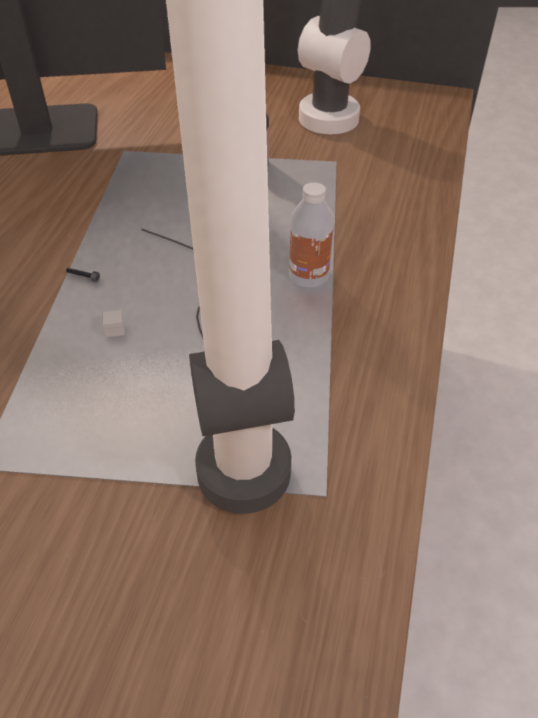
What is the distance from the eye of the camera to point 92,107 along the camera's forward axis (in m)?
1.310

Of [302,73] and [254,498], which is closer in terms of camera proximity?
[254,498]

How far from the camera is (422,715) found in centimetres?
128.5

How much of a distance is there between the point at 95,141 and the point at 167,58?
1.293 feet

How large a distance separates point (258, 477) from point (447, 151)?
0.812 metres

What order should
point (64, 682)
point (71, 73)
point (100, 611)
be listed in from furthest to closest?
point (71, 73) → point (100, 611) → point (64, 682)

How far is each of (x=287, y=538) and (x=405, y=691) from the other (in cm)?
83.1

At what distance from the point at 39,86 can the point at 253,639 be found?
3.334 feet

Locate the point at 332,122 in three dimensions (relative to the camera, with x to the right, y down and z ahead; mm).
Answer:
(119, -446, 1238)

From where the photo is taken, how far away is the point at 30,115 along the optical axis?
1.209m

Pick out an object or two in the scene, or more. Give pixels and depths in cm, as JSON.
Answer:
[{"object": "bottle", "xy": [311, 238], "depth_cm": 89.0}]

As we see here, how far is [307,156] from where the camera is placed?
3.956ft

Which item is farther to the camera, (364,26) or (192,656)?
(364,26)

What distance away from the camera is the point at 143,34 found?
1.162 m

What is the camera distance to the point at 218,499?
0.690 metres

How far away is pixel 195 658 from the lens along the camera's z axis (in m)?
0.603

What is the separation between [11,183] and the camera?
44.88 inches

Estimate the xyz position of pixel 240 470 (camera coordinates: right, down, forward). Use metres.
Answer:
(-0.029, 0.115, 0.678)
